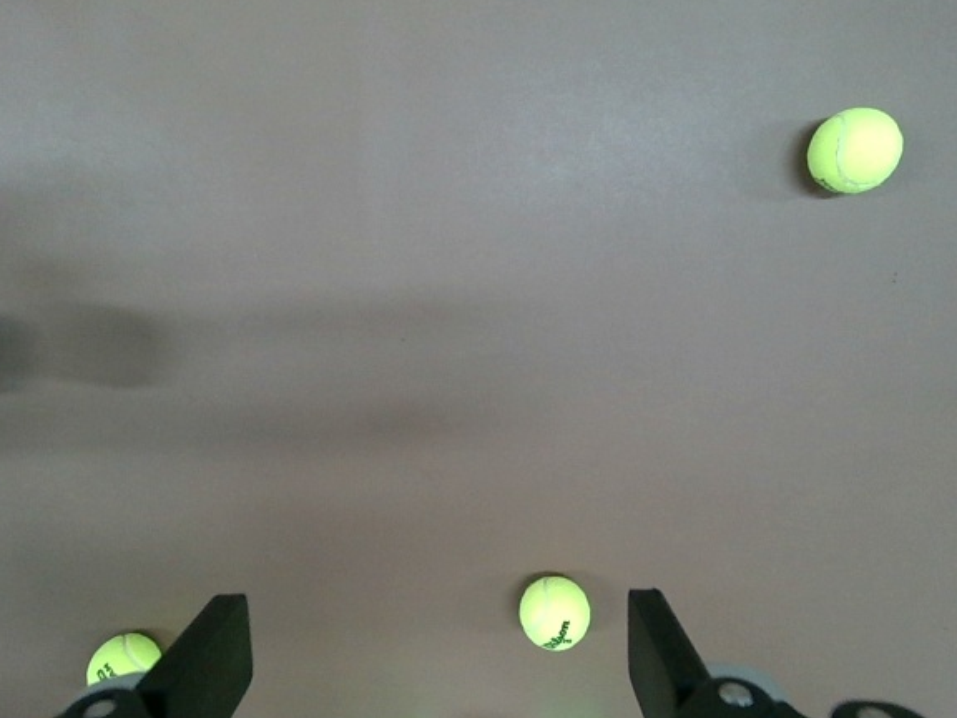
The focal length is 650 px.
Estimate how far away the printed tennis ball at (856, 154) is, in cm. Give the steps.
Physical size ≈ 6.3 cm
Endpoints: (837, 116), (873, 187)
Size in the image = √((873 − 837)² + (187 − 116)²) = 80 px
Depth = focal length × physical size ÷ size in the image = 650 × 6.3 ÷ 80 = 51.2 cm
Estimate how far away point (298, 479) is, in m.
0.636
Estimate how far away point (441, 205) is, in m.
0.570
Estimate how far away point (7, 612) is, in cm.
68.1
